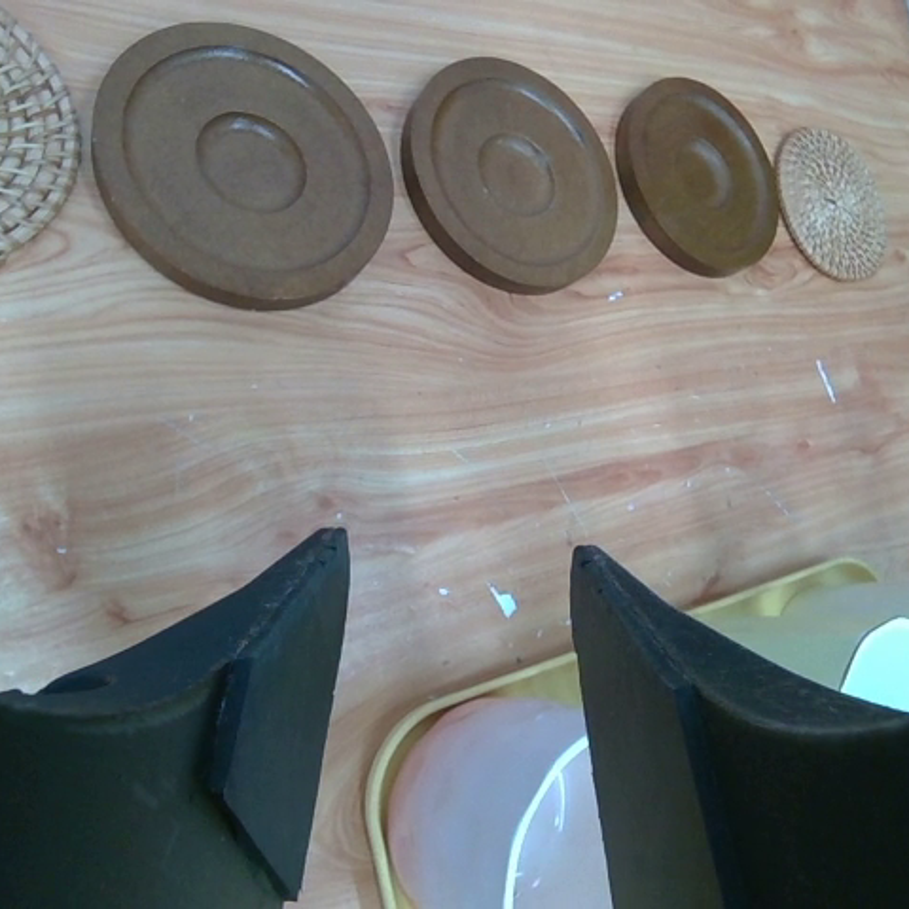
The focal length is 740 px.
1. If this photo were mirrored horizontally, on which side of the gripper would the woven rattan disc at (824, 180) appear, right or left?
Left
2. Camera's view: is leftward or rightward the way to push the glossy grooved brown disc at (241, 161) so it ends up touching the ringed brown disc at (695, 169)?
Rightward
3. Which side edge, right or left, would the ringed brown disc at (695, 169) leave the frame through if it took the longest horizontal path out?
Left
4. Suppose a robot must pull the glossy grooved brown disc at (241, 161), not push it, so it ends up further off-centre in the image. Which side of the glossy grooved brown disc at (241, 161) should the gripper hold, right or left?
Left
